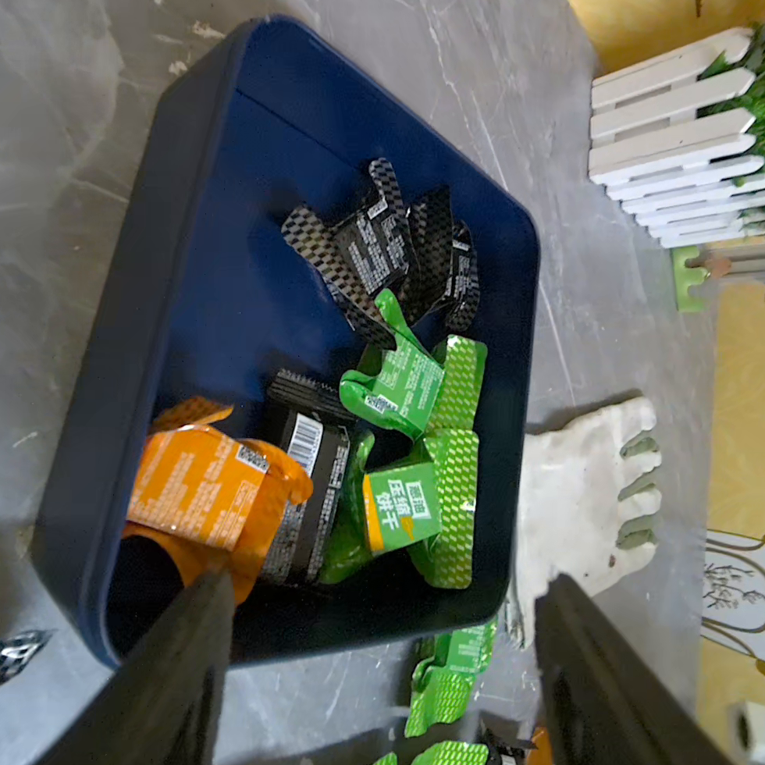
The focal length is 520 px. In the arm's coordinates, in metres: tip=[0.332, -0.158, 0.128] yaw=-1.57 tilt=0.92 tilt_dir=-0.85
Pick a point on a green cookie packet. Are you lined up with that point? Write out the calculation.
Green cookie packet: at (389, 390)
Where the gripper would land if lowered straight down: (375, 602)
Error right in the image ≈ 0.110 m
Error up in the image ≈ 0.026 m
Image right, in the arm's axes = (cos(yaw), sin(yaw)) = (cos(-1.57), sin(-1.57)) = (0.001, -1.000)
Image up, in the arm's axes = (-sin(yaw), cos(yaw)) = (1.000, 0.001)
Move = error right × image right + error up × image up = 0.110 × (0.001, -1.000) + 0.026 × (1.000, 0.001) = (0.026, -0.110) m
New position = tip + move = (0.332, -0.158) + (0.026, -0.110) = (0.358, -0.268) m
Length of the move = √(0.026² + (-0.110)²) = 0.113 m
Lined up (within 0.02 m)? 0.113 ≥ 0.02, so no
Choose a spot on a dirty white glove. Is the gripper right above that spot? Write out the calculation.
Dirty white glove: at (586, 501)
Where the gripper would land if lowered straight down: (375, 602)
Error right in the image ≈ 0.340 m
Error up in the image ≈ -0.065 m, after correcting for the viewing angle (in raw pixels, the point is above the landing spot)
Image right, in the arm's axes = (cos(yaw), sin(yaw)) = (cos(-1.57), sin(-1.57)) = (0.001, -1.000)
Image up, in the arm's axes = (-sin(yaw), cos(yaw)) = (1.000, 0.001)
Move = error right × image right + error up × image up = 0.340 × (0.001, -1.000) + (-0.065) × (1.000, 0.001) = (-0.065, -0.340) m
New position = tip + move = (0.332, -0.158) + (-0.065, -0.340) = (0.267, -0.498) m
Length of the move = √((-0.065)² + (-0.340)²) = 0.346 m
Lined up (within 0.02 m)? 0.346 ≥ 0.02, so no
